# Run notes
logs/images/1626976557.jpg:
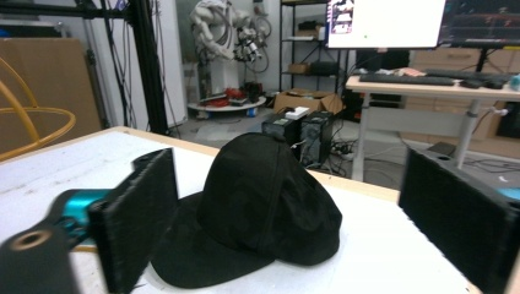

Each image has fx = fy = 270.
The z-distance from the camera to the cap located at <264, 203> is 0.28 m.
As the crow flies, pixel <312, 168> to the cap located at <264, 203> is 1.64 m.
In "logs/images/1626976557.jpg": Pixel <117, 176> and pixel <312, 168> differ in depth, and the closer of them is pixel <117, 176>.
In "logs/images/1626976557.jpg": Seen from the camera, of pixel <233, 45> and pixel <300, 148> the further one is pixel <233, 45>.
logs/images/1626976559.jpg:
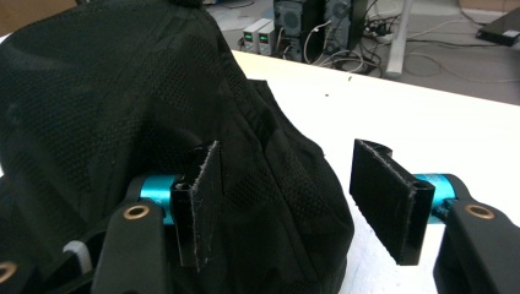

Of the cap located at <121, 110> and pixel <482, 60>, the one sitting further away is pixel <482, 60>.
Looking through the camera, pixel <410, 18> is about 1.85 m away.
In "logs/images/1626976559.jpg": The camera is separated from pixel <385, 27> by 1.69 m.
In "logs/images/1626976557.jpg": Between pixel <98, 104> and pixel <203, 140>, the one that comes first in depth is pixel <98, 104>.
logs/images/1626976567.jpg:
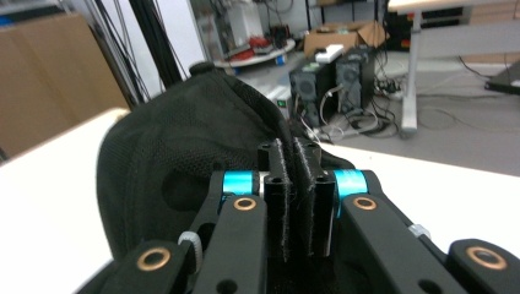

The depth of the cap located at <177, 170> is 0.12 m.
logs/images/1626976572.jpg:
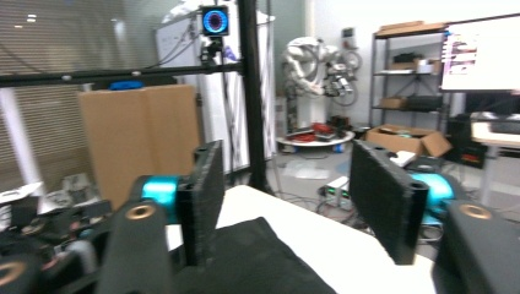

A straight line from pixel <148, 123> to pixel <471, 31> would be 1.97 m long.
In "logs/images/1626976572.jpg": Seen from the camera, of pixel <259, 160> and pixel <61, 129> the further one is pixel <61, 129>.
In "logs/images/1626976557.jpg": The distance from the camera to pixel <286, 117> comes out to 1.79 m.
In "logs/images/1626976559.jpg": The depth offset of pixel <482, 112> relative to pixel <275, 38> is -1.27 m.
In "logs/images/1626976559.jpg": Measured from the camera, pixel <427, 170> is 0.17 m away.
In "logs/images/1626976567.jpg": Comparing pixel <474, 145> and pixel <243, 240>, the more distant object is pixel <474, 145>.
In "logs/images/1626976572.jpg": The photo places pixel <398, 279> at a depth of 0.44 m.
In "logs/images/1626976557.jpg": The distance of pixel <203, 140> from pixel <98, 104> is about 0.86 m.
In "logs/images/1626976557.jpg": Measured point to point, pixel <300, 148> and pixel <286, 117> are 0.25 m apart.
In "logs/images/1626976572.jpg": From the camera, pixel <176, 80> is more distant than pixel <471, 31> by 0.84 m.
